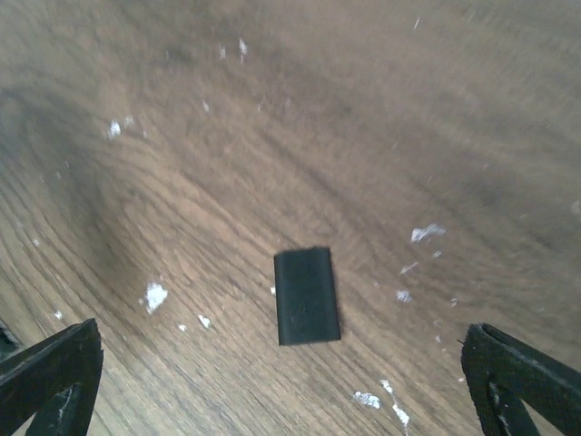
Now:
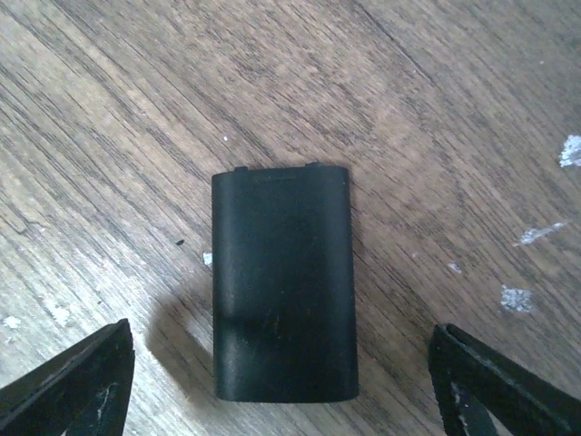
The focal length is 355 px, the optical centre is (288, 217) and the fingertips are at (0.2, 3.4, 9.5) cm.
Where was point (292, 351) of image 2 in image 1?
[311, 320]
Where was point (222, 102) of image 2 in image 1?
[276, 225]
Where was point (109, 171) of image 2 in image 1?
[228, 256]
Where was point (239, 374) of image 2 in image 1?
[289, 333]
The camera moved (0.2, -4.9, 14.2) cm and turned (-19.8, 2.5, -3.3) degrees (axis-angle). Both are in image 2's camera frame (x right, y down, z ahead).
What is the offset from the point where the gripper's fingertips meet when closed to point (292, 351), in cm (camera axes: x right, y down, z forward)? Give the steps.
In image 1: (311, 320)
Lens distortion: small
Corrected for the turn = (311, 320) rotated by (19.8, -2.5, 3.3) degrees = (293, 195)
Parallax in y = 195 − 351 = -156 px
Pixels from centre = 195 − 217 = -22 px
Depth = (focal length × move down − pixels from centre × move ahead) ÷ parallax = (355 × (-4.9) − (-22) × 14.2) ÷ (-156) = (-1739.5 − (-312.4)) ÷ (-156) = -1427.1 ÷ (-156) = 9.1 cm
Right of the camera = (x − centre x) × depth ÷ focal length = (292 − 288) × 9.1 ÷ 355 = 0.1 cm
Down from the camera = (y − centre y) × depth ÷ focal length = (351 − 217) × 9.1 ÷ 355 = 3.4 cm
From the fingertips = (right, down, depth) − fingertips = (0.1, 3.4, 9.1) − (0.2, 3.4, 9.5) = (-0.1, 0.0, -0.4) cm
If I closed now, would that point be between the fingertips? yes
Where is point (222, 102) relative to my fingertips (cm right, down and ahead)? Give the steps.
In image 1: (276, 225)
Lens distortion: small
Corrected for the turn = (276, 225) rotated by (19.8, -2.5, 3.3) degrees = (262, 97)
Parallax in x = 262 − 222 = 40 px
Pixels from centre = 262 − 288 = -26 px
Depth = (focal length × move right − pixels from centre × move ahead) ÷ parallax = (355 × 0.2 − (-26) × 14.2) ÷ 40 = (71 − (-369.2)) ÷ 40 = 440.2 ÷ 40 = 11.0 cm
Right of the camera = (x − centre x) × depth ÷ focal length = (222 − 288) × 11.0 ÷ 355 = -2.0 cm
Down from the camera = (y − centre y) × depth ÷ focal length = (102 − 217) × 11.0 ÷ 355 = -3.6 cm
From the fingertips = (right, down, depth) − fingertips = (-2.0, -3.6, 11.0) − (0.2, 3.4, 9.5) = (-2.2, -7.0, 1.5) cm
If I closed now, would that point be between the fingertips? no
